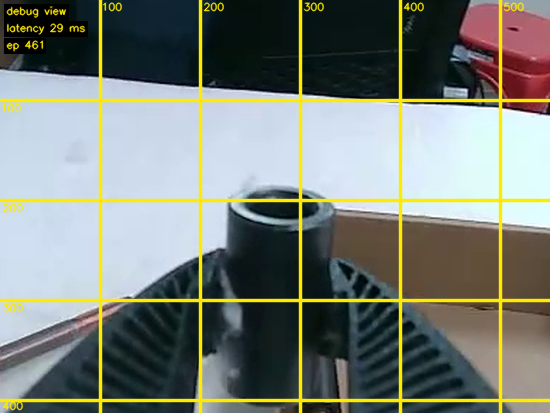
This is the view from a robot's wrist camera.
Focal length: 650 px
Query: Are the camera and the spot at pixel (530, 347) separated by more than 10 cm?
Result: yes
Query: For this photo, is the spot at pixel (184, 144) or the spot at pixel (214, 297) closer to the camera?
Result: the spot at pixel (214, 297)
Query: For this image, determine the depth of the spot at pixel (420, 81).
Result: ~67.7 cm
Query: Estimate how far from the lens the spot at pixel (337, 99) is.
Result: ~46.0 cm
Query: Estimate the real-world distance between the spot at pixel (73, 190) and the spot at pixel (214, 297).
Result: ~27.1 cm
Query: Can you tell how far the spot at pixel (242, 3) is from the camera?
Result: ~57.9 cm
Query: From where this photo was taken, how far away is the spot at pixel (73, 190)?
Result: ~37.1 cm
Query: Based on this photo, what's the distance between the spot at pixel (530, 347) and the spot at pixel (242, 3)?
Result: ~40.3 cm
